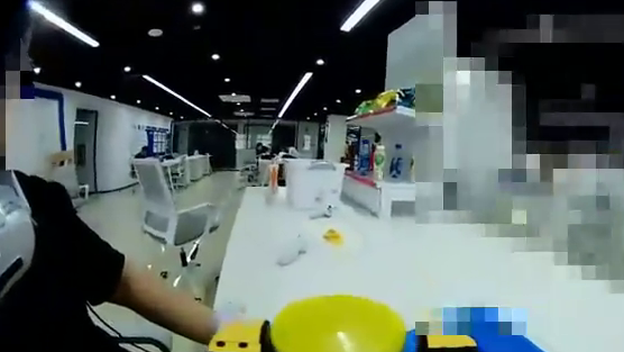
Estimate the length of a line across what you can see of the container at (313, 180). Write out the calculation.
Actual size: about 27.4 cm
Opposite edges: (287, 184), (341, 184)
Apparent size = 341 - 287 = 54 px
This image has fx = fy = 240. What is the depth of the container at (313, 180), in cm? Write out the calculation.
Distance = focal length * actual size / apparent size = 240 * 27.4 / 54 = 121.8 cm
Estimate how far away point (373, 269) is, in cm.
62.4
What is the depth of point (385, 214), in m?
1.134
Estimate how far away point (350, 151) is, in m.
1.552
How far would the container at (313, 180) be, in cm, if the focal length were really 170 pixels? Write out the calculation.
Distance = focal length * actual size / apparent size = 170 * 27.4 / 54 = 86.3 cm
